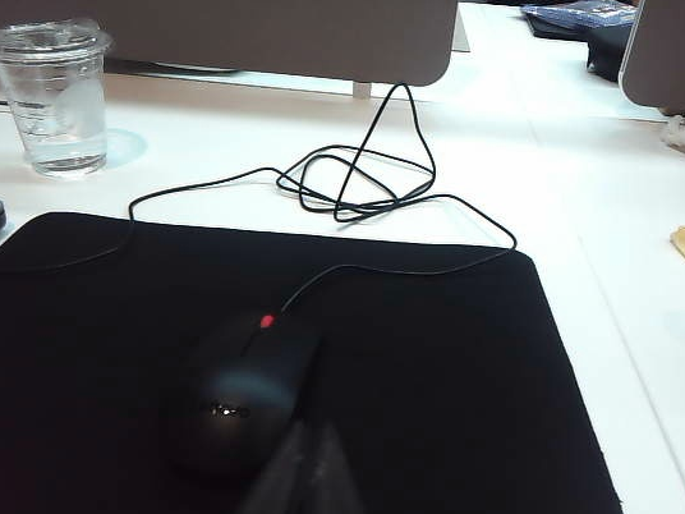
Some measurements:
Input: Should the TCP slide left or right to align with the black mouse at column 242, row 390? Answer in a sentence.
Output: Relative to the gripper, the black mouse at column 242, row 390 is on the left.
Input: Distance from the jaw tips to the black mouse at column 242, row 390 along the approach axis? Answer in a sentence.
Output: Along the tool axis, the black mouse at column 242, row 390 sits beyond the tool tip by 12.2 centimetres.
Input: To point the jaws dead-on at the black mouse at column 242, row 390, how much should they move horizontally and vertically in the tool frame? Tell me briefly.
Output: The gripper should go 5.2 centimetres left and 12.1 centimetres down.
